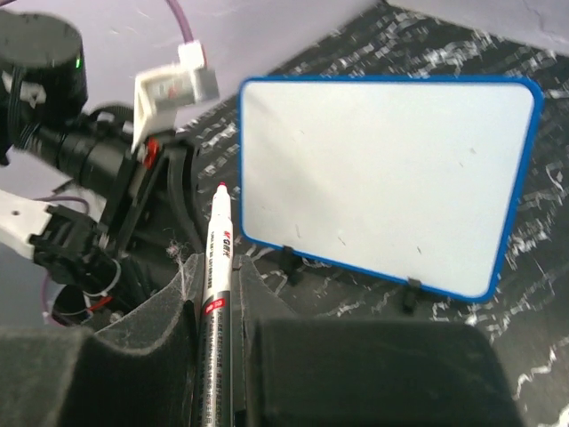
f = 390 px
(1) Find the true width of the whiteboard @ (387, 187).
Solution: 0.208 meters or so.
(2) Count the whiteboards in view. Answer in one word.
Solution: One
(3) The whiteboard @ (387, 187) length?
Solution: That's around 0.297 meters.
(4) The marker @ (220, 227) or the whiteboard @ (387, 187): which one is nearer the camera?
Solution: The marker, by the look of it.
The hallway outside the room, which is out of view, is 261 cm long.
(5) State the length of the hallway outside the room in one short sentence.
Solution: The hallway is 261 cm long.
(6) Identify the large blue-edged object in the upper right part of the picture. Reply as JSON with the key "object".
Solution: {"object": "whiteboard"}
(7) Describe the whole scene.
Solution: A black gripper holds a white marker with a red tip over a dark surface patterned with pale marks. A blank whiteboard with a blue frame lies on the surface. On the left, another robot arm with black and white parts appears blurry and close to the camera.
